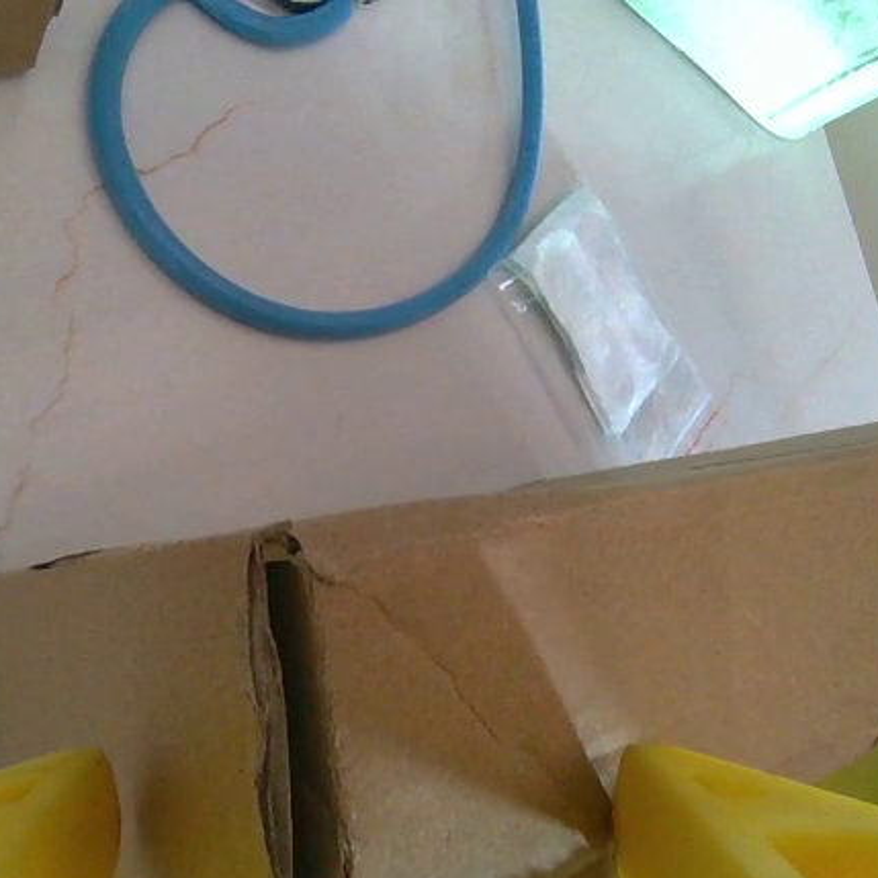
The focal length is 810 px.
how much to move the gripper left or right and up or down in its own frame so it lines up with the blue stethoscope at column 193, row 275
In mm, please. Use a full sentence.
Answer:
To center the blue stethoscope at column 193, row 275 on the tool axis, the gripper moves 48mm left and 28mm up.
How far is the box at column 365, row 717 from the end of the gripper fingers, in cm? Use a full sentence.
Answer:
The gap from the gripper tips to the box at column 365, row 717 is around 1.2cm.
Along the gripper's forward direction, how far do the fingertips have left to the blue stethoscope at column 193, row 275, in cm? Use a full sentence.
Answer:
Along where the gripper points, the separation between its tips and the blue stethoscope at column 193, row 275 is 16.5cm.
